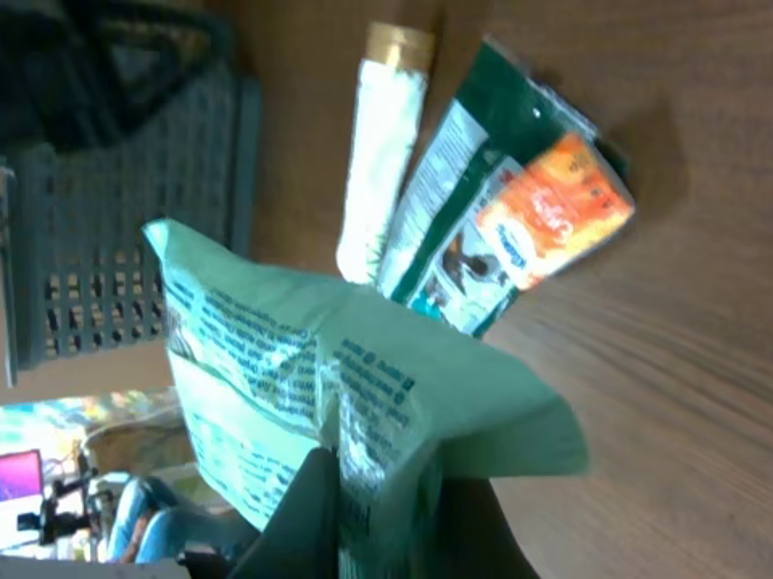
Before I do anything, I need to know how wide the orange packet located at x=561, y=208 is.
=> 0.076 m
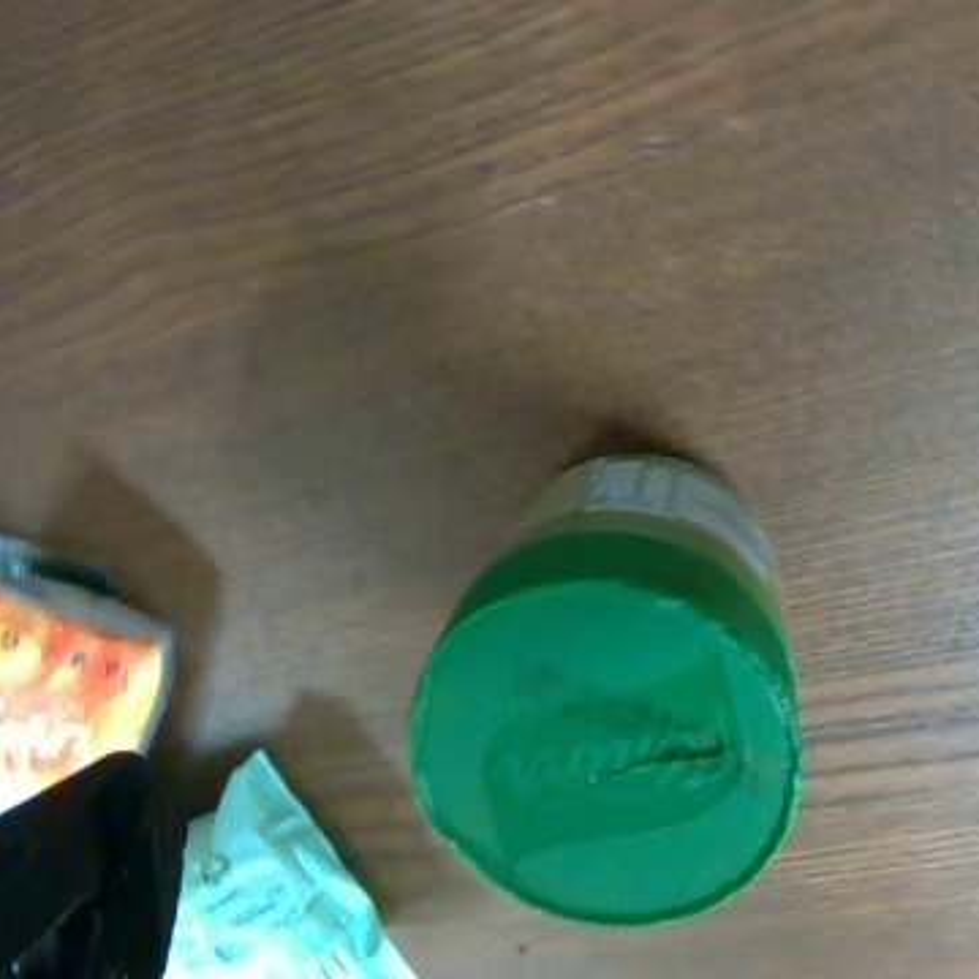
Before I do anything, I need to know how wide the ribbed green plastic lid is.
=> 0.062 m
